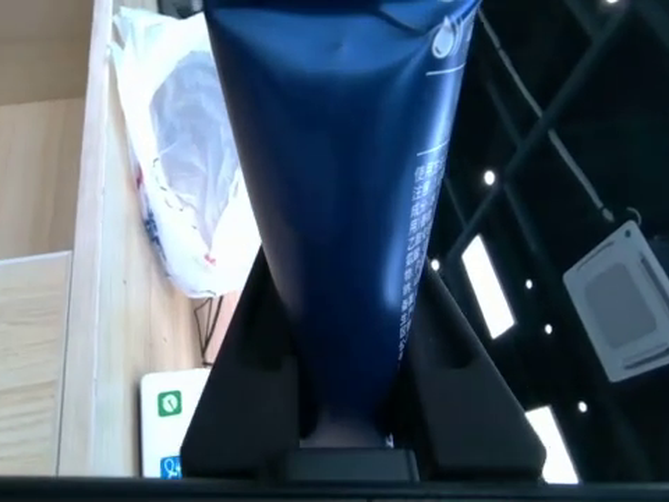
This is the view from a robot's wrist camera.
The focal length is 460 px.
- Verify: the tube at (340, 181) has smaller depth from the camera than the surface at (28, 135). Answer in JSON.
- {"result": true}
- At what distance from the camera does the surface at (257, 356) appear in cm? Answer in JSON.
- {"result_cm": 8.1}
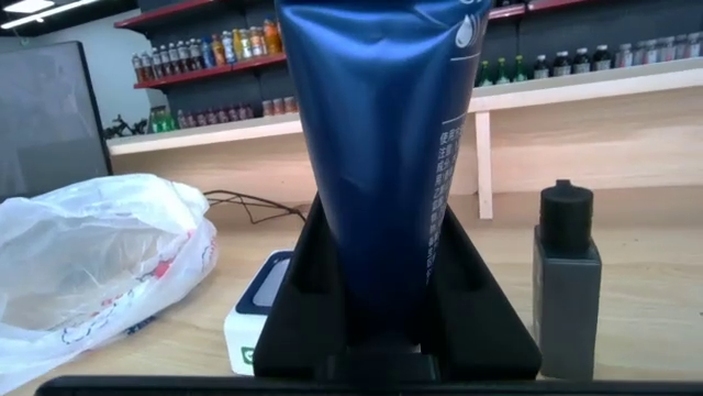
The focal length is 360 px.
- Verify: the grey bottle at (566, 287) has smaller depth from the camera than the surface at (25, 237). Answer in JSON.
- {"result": true}
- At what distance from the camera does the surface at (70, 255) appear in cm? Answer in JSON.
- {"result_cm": 54.5}
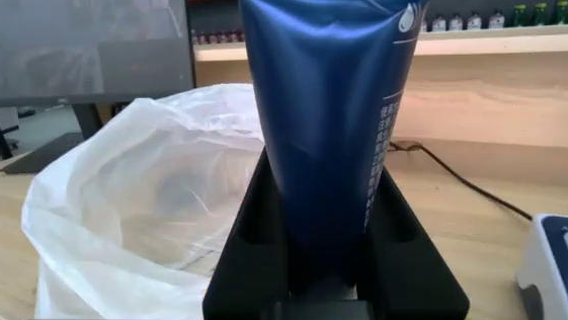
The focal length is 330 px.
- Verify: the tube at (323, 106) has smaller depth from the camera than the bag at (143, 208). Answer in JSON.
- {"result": true}
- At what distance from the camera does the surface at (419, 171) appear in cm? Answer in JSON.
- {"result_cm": 47.4}
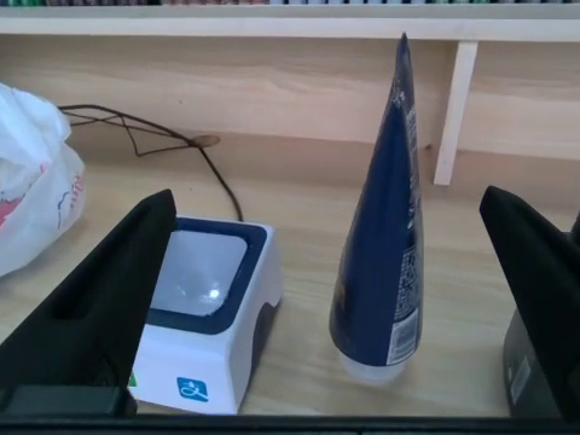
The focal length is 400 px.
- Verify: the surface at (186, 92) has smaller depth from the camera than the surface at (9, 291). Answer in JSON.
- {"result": false}
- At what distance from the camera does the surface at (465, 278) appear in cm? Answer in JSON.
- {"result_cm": 32.2}
